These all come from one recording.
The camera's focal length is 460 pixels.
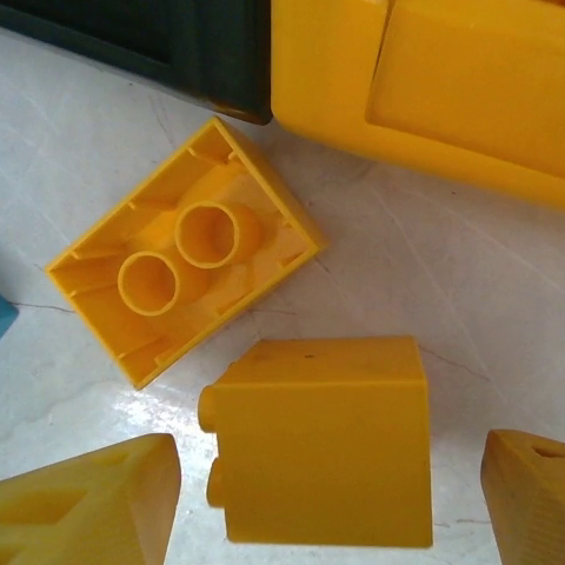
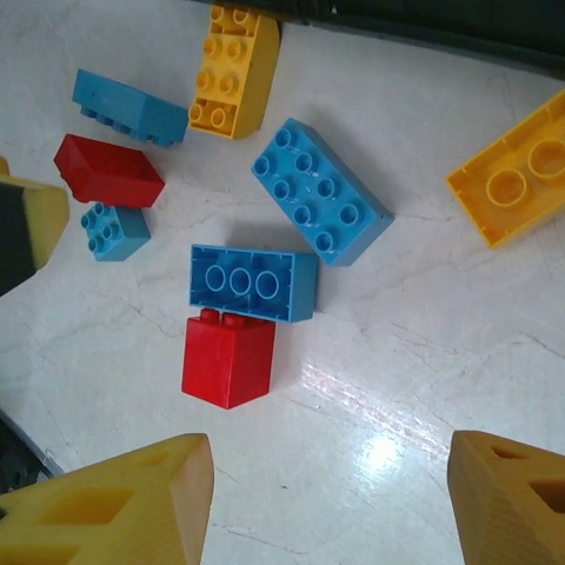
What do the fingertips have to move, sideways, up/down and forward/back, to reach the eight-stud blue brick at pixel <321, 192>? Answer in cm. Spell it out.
Left zero centimetres; up two centimetres; forward thirteen centimetres
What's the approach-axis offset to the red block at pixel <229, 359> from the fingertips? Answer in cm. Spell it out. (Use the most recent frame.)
Eleven centimetres
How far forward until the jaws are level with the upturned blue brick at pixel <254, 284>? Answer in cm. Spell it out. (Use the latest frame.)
Thirteen centimetres
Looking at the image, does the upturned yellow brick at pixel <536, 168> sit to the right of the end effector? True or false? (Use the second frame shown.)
True
